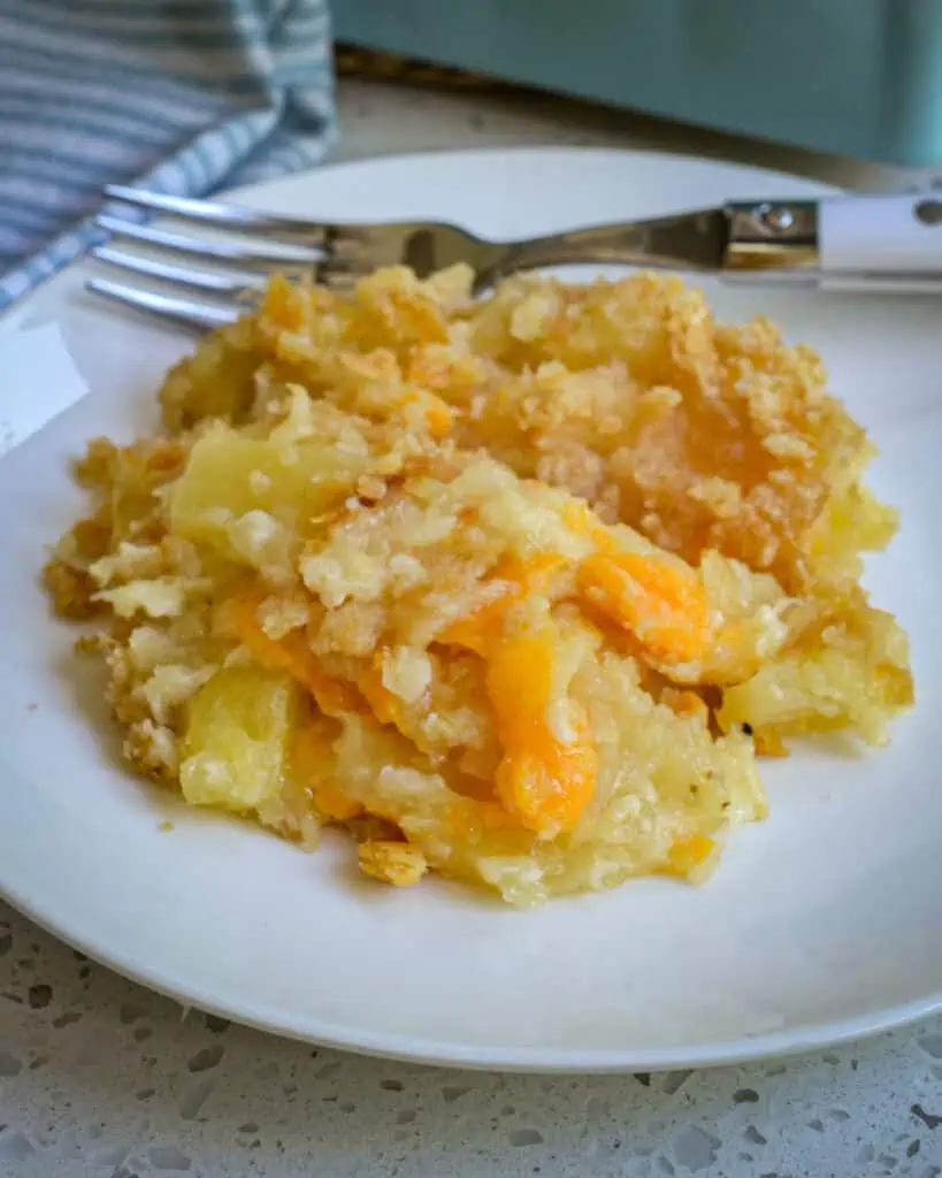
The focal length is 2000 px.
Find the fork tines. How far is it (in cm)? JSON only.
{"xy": [213, 249], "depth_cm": 32.6}
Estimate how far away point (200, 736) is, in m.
0.252
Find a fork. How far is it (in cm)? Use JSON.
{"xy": [349, 251], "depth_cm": 32.8}
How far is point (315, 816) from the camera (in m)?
0.250
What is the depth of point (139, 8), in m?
0.378
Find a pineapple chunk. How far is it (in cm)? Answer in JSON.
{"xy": [257, 481], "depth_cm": 26.2}
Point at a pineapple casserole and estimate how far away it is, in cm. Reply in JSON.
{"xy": [488, 574], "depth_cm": 25.4}
